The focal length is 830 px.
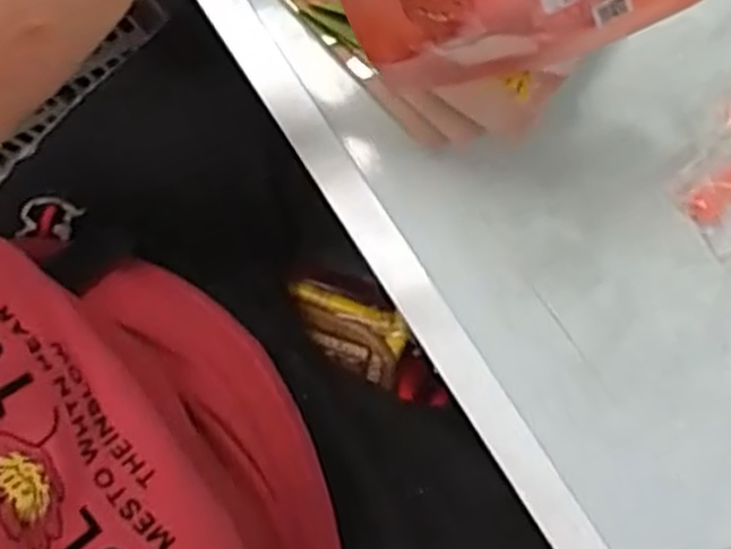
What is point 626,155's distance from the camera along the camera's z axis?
463 mm

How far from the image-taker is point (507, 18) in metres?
0.31

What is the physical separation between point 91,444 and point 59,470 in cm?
1.8

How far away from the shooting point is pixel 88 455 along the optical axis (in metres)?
0.30

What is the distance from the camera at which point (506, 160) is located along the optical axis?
1.515ft

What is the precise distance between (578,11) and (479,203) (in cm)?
16.2

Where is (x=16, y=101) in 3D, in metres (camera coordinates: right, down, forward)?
(-0.145, -0.074, 0.358)

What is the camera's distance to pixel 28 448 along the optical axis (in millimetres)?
282

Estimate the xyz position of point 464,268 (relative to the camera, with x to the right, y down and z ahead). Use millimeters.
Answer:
(58, -5, 469)

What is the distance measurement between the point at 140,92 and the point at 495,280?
0.980ft

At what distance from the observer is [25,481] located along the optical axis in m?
0.28

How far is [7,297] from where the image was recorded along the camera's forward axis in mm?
306

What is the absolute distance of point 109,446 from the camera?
1.027ft

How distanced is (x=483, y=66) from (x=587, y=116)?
124mm

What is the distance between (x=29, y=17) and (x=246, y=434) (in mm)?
241

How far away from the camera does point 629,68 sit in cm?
46.7

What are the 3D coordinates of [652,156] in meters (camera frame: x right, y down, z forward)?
(0.167, -0.069, 0.462)

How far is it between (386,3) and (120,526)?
8.29 inches
